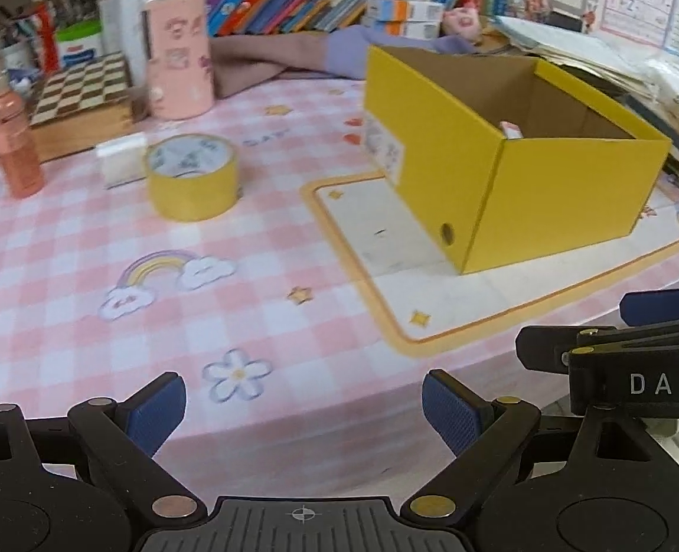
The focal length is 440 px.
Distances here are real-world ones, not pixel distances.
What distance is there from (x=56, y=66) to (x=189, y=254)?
502mm

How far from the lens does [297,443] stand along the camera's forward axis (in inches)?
10.05

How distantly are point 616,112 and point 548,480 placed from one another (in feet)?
1.52

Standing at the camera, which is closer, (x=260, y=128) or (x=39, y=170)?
(x=39, y=170)

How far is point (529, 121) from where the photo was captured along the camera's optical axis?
1.703 feet

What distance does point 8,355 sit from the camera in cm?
24.3

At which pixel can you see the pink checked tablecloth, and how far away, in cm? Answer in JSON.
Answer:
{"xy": [80, 289], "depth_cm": 29.5}

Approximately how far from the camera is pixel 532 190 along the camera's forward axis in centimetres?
29.8

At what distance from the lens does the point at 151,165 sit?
36.9 centimetres

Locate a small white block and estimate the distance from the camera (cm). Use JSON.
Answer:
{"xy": [120, 159], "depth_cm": 37.8}

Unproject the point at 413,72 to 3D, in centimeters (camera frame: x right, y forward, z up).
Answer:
(6.4, 34.1, 17.1)

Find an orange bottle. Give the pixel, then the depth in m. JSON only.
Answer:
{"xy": [12, 139], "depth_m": 0.332}

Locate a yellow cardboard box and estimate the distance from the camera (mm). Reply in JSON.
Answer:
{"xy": [564, 195], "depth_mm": 315}

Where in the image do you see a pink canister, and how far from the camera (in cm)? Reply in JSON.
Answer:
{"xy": [178, 56], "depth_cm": 45.6}

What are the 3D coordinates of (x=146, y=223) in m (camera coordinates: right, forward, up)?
(-0.168, 0.359, 0.046)

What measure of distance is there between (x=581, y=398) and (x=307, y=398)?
0.17m

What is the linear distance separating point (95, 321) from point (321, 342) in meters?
0.16

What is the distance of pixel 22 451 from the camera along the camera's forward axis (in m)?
0.06

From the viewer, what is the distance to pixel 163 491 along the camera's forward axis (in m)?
0.06

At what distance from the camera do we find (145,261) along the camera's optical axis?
1.060ft

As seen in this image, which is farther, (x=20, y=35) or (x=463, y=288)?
(x=20, y=35)

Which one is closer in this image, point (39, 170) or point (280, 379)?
point (280, 379)

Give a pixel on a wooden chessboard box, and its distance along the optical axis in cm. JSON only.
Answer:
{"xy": [83, 106], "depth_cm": 43.5}
